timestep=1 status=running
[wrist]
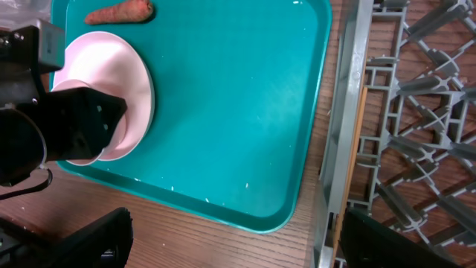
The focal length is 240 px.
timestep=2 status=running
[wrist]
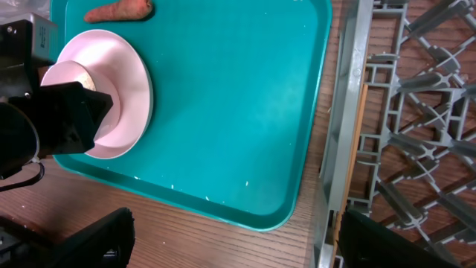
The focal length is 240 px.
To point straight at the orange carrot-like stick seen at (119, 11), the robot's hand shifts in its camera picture up.
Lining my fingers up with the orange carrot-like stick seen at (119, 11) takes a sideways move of 155 mm left.
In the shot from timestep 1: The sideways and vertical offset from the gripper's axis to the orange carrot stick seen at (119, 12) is 158 mm left and 85 mm up.
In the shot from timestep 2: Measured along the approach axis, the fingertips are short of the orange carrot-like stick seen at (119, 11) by 282 mm.
